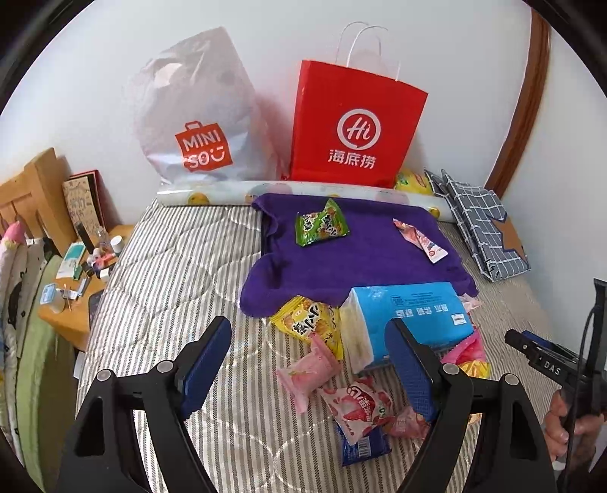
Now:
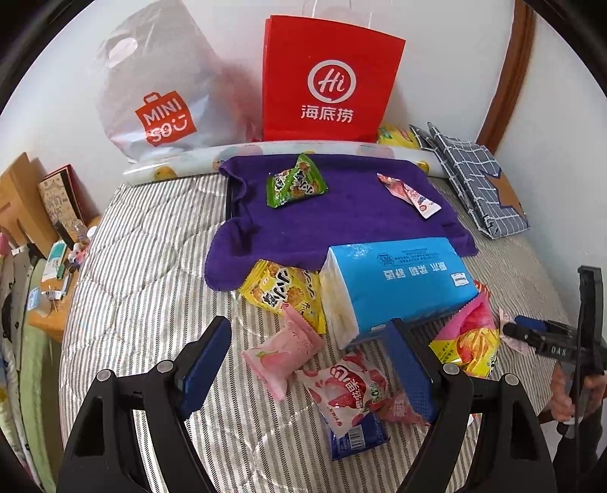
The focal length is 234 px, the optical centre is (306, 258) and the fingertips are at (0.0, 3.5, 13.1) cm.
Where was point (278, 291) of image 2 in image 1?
[308, 322]
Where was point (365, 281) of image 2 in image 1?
[380, 318]
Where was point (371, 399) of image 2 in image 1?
[379, 415]
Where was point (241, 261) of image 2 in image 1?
[277, 294]
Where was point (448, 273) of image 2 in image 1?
[449, 314]
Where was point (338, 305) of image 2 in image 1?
[356, 335]
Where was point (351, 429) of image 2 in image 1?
[360, 440]
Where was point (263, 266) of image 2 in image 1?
[298, 301]
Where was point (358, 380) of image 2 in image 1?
[369, 399]
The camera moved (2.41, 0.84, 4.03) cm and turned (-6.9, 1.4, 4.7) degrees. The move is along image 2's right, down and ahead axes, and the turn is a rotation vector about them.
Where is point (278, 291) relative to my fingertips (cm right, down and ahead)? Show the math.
In image 1: (308, 322)
Lens distortion: small
Corrected for the turn = (308, 322) rotated by (6.9, -1.4, -4.7) degrees = (306, 292)
Disparity in x = 306 - 278 = 28 px
Pixels from centre = 306 - 306 = 0 px
Depth = (focal length * move right - pixels from centre * move ahead) / disparity = (234 * 2.41 - 0 * 4.03) / 28 = (563.94 - 0) / 28 = 563.94 / 28 = 20.1 cm
Right of the camera = (x - centre x) * depth / focal length = (278 - 306) * 20.1 / 234 = -2.4 cm
Down from the camera = (y - centre y) * depth / focal length = (291 - 258) * 20.1 / 234 = 2.8 cm
From the fingertips = (right, down, depth) - fingertips = (-2.4, 2.8, 20.1) - (0.0, 3.5, 13.1) = (-2.4, -0.7, 7.0) cm
Would the fingertips close on that exact spot? no
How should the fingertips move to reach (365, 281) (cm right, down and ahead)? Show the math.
In image 1: (380, 318)
Lens distortion: too large to triangulate
Estimated depth ~ 19.1 cm
Right of the camera = (x - centre x) * depth / focal length = (365 - 306) * 19.1 / 234 = 4.8 cm
Down from the camera = (y - centre y) * depth / focal length = (281 - 258) * 19.1 / 234 = 1.9 cm
From the fingertips = (right, down, depth) - fingertips = (4.8, 1.9, 19.1) - (0.0, 3.5, 13.1) = (4.8, -1.6, 6.0) cm
Would the fingertips close on that exact spot? no
